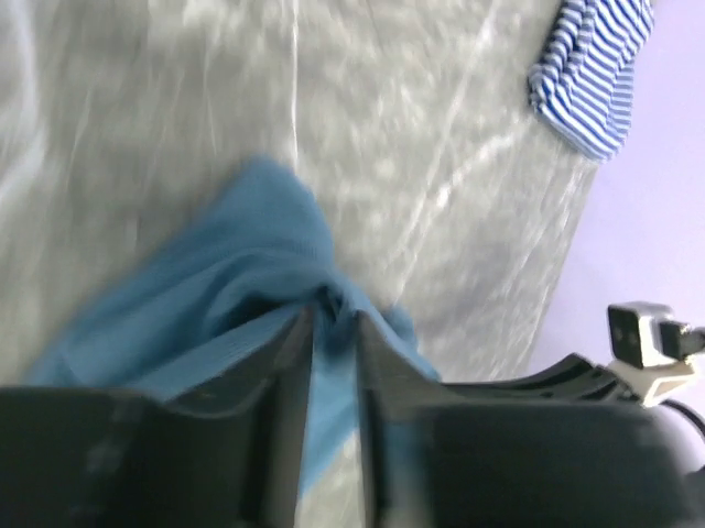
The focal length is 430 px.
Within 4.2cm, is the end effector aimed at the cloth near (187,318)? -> no
